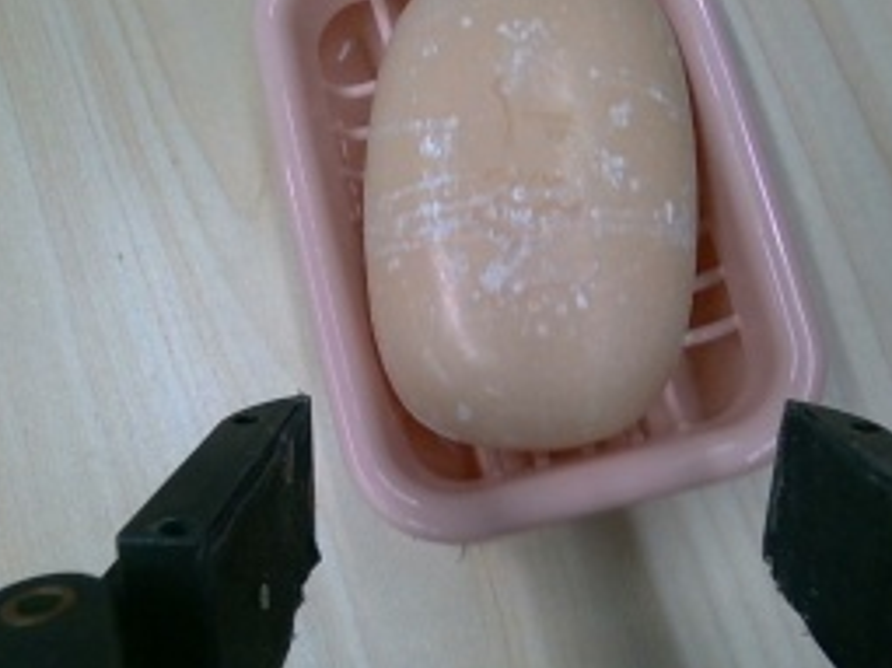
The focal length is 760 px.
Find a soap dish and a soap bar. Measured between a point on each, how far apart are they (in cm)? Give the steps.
Soap dish: at (459, 491), depth ≈ 12.8 cm
Soap bar: at (533, 218), depth ≈ 12.0 cm
Difference across the image ≈ 4.6 cm
Depth difference = 12.8 - 12.0 = 0.8 cm
Straight-line distance = sqrt(difference across the image^2 + depth difference^2) = sqrt(4.6^2 + 0.8^2) = 4.7 cm
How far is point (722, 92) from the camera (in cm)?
13.4
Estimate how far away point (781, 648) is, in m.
0.150
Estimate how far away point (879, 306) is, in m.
0.158
